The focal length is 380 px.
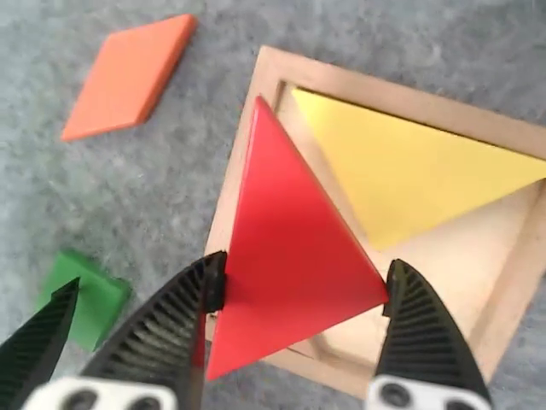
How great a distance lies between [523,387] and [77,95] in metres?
0.23

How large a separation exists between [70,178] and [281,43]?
0.11m

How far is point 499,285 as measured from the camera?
0.490 ft

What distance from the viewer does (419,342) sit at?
0.293ft

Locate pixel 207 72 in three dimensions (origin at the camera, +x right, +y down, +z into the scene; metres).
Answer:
(-0.030, -0.055, 0.159)

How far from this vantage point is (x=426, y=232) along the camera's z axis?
0.15m

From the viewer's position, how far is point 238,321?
0.12 metres

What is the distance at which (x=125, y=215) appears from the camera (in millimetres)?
175

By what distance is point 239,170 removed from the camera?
16.1 centimetres

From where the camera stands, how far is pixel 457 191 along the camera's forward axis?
141 millimetres

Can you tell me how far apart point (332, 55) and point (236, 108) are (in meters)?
0.04

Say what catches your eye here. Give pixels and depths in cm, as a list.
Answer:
- square wooden tray [368,84]: 14.5 cm
- red triangle [287,255]: 11.2 cm
- yellow triangle [402,171]: 14.3 cm

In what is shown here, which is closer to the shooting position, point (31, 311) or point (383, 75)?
point (383, 75)

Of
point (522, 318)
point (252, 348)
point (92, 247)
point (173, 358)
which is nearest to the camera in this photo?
point (173, 358)

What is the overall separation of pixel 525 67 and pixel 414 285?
0.297ft

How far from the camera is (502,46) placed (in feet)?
0.45

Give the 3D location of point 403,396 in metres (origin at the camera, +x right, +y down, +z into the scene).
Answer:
(0.024, 0.037, 0.074)

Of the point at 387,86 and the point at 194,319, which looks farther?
the point at 387,86
